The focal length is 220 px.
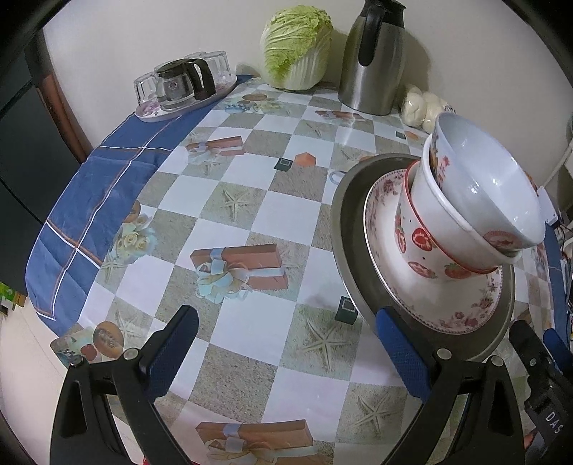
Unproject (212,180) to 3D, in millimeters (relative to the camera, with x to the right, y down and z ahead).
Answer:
(-96, -86, 270)

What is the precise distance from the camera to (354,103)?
0.370m

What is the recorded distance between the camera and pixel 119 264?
212 mm

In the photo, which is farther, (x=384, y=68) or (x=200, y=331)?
(x=384, y=68)

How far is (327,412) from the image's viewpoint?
0.491ft

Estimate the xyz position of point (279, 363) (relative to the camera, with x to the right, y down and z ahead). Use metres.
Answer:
(-0.006, 0.104, 0.172)

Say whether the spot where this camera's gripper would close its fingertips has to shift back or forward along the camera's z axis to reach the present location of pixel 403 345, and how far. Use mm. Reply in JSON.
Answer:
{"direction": "back", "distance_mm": 54}

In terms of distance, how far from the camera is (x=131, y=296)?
195 mm

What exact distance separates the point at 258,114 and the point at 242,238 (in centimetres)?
26.2

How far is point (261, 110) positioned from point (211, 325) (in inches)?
14.74

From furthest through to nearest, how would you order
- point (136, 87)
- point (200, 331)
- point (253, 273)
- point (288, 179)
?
point (136, 87)
point (288, 179)
point (253, 273)
point (200, 331)

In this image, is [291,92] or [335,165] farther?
[291,92]

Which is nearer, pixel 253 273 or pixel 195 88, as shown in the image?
pixel 253 273

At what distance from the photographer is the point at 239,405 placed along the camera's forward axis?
0.152 m

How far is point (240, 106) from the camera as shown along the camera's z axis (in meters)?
0.367

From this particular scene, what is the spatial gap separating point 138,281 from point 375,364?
261 mm

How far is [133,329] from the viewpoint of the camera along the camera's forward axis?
0.585 feet

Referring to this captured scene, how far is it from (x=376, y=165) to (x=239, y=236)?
0.542 ft

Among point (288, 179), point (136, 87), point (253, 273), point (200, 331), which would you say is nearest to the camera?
point (200, 331)

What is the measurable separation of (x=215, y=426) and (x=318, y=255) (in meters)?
0.195

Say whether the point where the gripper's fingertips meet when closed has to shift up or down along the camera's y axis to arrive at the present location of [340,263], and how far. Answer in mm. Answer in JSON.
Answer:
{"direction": "up", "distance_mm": 22}

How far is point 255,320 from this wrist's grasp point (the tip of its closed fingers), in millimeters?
74

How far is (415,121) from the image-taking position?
335mm

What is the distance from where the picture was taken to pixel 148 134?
13.34 inches

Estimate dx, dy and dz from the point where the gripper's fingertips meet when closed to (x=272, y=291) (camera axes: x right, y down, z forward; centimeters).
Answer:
(-1.2, 0.8, 7.4)

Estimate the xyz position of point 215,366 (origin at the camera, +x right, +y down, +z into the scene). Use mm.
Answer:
(-63, 108, 169)

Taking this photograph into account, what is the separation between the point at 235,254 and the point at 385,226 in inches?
6.04
